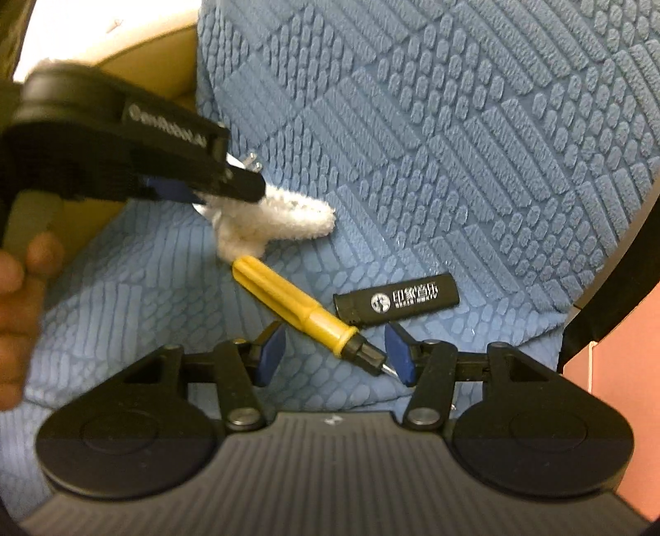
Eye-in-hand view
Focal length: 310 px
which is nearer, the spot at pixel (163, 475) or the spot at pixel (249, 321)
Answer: the spot at pixel (163, 475)
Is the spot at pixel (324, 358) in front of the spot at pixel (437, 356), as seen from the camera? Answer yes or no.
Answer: no
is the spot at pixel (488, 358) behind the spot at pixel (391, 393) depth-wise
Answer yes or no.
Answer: no
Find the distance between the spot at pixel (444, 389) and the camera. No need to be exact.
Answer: 67 mm
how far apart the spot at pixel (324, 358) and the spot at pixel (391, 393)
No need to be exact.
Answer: 39 mm
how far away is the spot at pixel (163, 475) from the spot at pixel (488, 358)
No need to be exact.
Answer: 88 mm
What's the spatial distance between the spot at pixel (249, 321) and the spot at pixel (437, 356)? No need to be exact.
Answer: 114 mm
